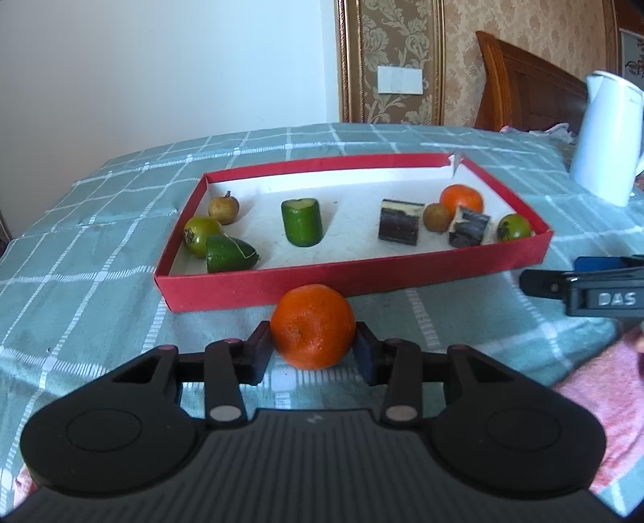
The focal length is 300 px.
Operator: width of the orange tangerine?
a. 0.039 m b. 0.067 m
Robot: a
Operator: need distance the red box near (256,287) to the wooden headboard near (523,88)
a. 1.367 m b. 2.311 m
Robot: a
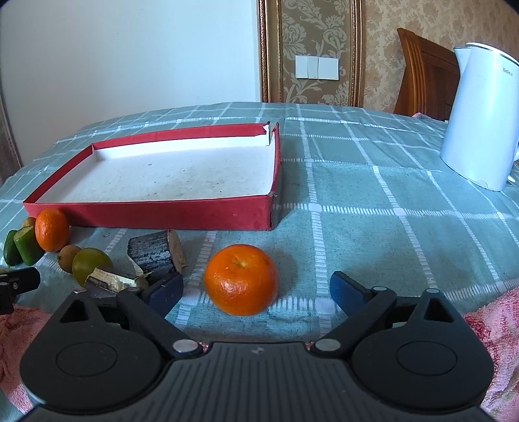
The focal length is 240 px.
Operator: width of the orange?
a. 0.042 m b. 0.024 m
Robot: a
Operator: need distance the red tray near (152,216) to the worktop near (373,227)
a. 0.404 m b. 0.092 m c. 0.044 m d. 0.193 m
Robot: d
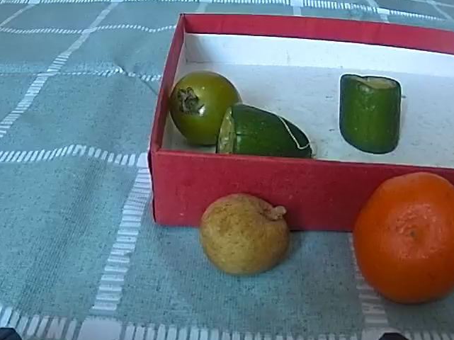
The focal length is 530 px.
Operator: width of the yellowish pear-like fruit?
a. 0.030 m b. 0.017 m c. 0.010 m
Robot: a
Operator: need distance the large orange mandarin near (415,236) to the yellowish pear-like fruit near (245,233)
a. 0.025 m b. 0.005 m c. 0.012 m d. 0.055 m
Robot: d
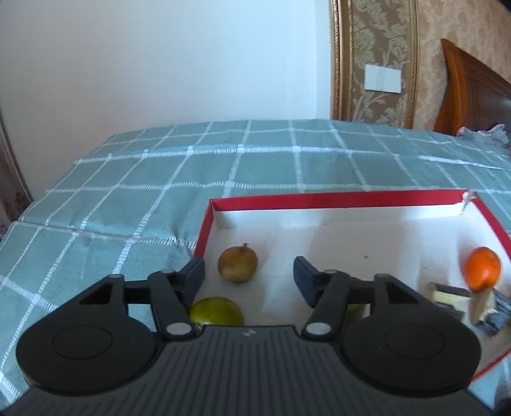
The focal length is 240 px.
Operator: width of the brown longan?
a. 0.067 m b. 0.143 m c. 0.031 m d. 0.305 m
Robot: c
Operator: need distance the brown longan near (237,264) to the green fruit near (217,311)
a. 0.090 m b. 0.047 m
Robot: b
